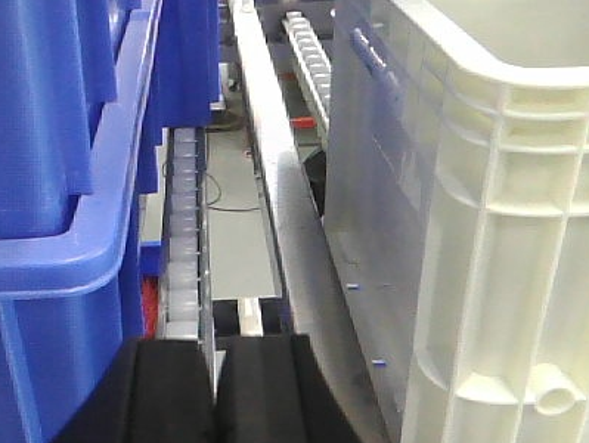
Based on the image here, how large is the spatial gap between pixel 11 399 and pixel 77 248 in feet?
0.262

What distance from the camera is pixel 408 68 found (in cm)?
31.7

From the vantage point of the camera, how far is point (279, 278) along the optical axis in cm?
49.1

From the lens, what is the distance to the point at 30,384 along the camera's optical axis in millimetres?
282

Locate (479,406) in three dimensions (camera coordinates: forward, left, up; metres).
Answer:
(0.308, -0.074, -0.075)

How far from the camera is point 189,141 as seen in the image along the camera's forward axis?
729mm

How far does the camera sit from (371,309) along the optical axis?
434mm

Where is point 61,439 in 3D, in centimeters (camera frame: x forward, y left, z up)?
(8.5, 2.8, -2.6)

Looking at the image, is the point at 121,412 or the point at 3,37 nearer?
the point at 121,412

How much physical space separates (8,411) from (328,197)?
30.5cm

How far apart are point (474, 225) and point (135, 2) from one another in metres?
0.361

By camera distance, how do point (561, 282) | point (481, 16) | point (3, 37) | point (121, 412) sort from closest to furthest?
point (121, 412) < point (3, 37) < point (561, 282) < point (481, 16)

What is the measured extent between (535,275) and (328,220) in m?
0.268

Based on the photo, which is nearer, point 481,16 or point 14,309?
point 14,309

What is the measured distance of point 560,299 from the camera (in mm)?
282

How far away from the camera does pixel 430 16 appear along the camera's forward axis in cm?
30.5

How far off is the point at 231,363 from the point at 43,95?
0.564 ft

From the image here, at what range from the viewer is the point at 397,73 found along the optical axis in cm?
33.4

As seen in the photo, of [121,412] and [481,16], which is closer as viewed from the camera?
[121,412]

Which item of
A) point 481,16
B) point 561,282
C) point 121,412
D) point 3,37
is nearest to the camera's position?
point 121,412

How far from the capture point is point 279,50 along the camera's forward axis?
1.214 metres

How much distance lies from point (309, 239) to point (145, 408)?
17.17 inches

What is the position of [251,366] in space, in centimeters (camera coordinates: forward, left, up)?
(10.2, 0.6, -2.0)
